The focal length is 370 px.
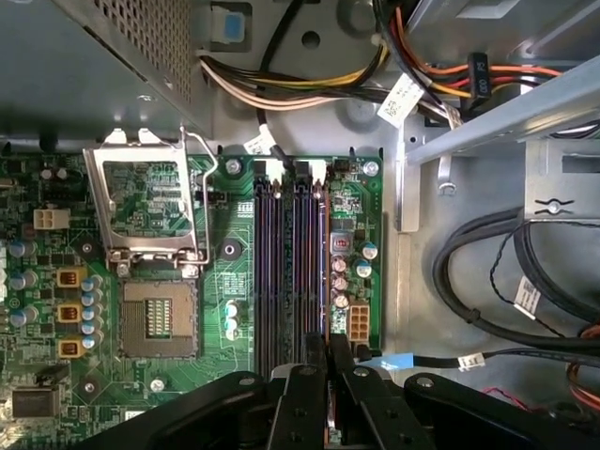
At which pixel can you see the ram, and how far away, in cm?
(326, 283), 18.4 cm

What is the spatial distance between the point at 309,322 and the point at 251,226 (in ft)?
0.19

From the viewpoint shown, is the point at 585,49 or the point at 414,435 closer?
the point at 414,435

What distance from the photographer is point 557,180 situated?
155mm

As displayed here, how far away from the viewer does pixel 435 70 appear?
16.7 cm

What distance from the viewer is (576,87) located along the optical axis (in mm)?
78

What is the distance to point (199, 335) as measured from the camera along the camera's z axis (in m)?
0.20

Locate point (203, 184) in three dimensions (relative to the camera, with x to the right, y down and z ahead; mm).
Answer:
(-47, -20, 181)

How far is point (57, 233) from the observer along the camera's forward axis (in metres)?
0.19

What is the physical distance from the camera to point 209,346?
0.20 m

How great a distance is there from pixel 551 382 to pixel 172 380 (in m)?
0.21

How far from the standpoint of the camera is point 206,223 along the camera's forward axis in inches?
7.15

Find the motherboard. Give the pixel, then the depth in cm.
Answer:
(142,283), 19.2 cm

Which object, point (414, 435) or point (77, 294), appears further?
point (77, 294)

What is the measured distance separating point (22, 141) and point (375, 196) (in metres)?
0.19

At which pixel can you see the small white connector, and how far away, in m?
(359, 322), 0.187 m

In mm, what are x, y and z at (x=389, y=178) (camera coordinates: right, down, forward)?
(49, -25, 203)

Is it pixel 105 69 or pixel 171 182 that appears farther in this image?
pixel 171 182

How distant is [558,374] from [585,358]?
41 mm

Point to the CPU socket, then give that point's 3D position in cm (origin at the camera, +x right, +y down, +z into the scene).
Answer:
(155,315), at (-7.6, 4.7, 19.4)

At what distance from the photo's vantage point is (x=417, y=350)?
21.3 centimetres
